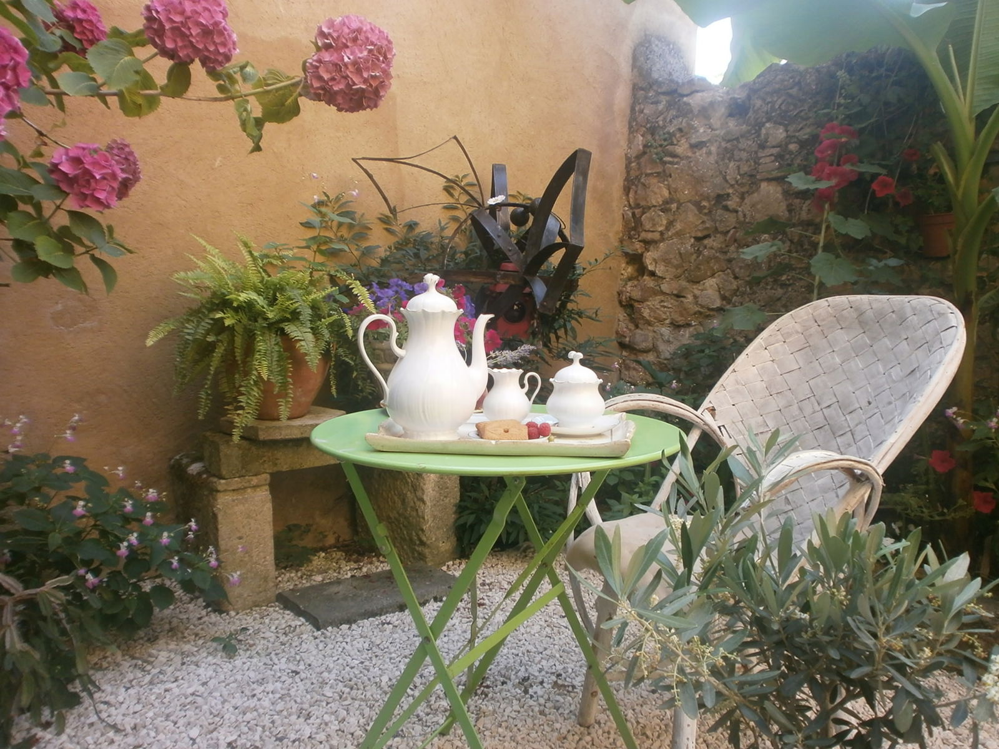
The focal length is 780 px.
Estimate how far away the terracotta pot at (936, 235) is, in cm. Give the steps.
Edge pixels: (936, 213), (936, 258)
Actual size ≈ 14.3 cm
Size in the image = 258 − 213 = 45 px
Depth = focal length × actual size ÷ size in the image = 780 × 14.3 ÷ 45 = 247.9 cm
